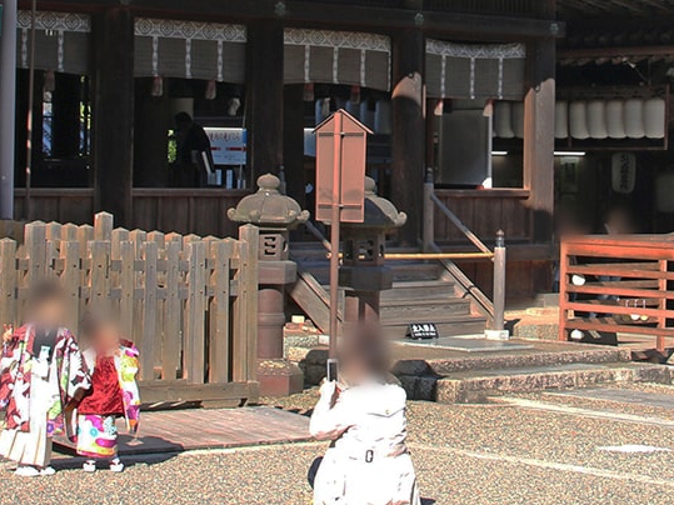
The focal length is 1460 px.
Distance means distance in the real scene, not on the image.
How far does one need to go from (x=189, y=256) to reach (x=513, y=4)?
8555 millimetres

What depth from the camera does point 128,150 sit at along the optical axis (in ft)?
50.0

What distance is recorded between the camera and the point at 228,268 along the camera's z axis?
36.1ft

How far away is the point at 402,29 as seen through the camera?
1715 cm

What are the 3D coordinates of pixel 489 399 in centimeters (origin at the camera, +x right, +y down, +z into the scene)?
(134, 129, 1286)

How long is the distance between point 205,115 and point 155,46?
5949 millimetres

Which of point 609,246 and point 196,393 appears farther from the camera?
point 609,246

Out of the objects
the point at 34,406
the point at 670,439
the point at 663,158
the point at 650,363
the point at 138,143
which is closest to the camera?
the point at 34,406

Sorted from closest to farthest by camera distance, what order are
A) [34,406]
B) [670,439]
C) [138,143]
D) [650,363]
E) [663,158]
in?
[34,406] < [670,439] < [650,363] < [138,143] < [663,158]

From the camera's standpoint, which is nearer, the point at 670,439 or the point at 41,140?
the point at 670,439

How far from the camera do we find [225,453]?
9.61 meters

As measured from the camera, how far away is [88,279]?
10.4m

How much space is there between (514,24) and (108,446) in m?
10.6

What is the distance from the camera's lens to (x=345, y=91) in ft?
61.9

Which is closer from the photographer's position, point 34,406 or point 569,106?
point 34,406

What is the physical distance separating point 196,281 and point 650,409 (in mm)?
4288

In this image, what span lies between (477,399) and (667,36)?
348 inches

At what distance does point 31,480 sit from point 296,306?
730 cm

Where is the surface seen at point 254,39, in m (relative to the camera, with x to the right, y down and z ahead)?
(-0.92, -2.38, 16.24)

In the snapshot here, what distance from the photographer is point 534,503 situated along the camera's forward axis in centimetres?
837

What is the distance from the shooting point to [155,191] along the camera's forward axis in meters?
15.7

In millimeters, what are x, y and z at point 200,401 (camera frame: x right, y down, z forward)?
(-1032, 1131, 11010)

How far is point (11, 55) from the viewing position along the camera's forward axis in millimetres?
13202
